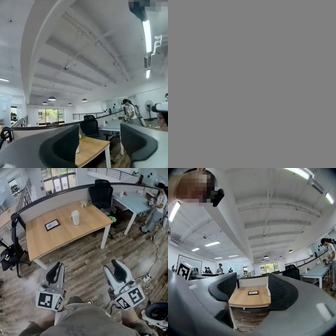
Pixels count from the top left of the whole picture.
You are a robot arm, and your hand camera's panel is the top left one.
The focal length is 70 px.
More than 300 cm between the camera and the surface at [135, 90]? yes
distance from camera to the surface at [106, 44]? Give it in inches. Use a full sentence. Along the camera's viewing axis, the surface at [106, 44] is 86.4 in out.
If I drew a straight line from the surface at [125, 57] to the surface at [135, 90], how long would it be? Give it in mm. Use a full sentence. The actual distance between the surface at [125, 57] and the surface at [135, 90] is close to 3286 mm.
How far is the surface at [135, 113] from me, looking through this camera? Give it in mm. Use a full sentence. The surface at [135, 113] has a depth from the camera of 1605 mm.
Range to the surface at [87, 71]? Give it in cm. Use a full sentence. From where the picture was taken, the surface at [87, 71] is about 462.2 cm away.
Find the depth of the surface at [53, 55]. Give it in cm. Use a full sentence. The range from the camera to the surface at [53, 55] is 318.4 cm.
